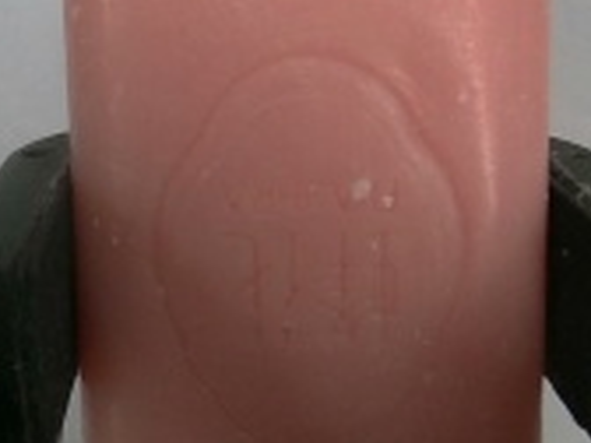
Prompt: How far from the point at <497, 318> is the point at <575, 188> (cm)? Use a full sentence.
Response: The actual distance between the point at <575, 188> and the point at <497, 318> is close to 1.8 centimetres.

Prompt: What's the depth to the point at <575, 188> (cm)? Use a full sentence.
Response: The photo places the point at <575, 188> at a depth of 8.7 centimetres.

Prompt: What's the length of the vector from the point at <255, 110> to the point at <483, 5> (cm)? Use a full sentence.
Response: In the real scene, the point at <255, 110> and the point at <483, 5> are separated by 2.4 centimetres, point to point.

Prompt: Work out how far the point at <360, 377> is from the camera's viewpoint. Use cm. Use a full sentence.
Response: The distance between the lens and the point at <360, 377> is 7.8 centimetres.

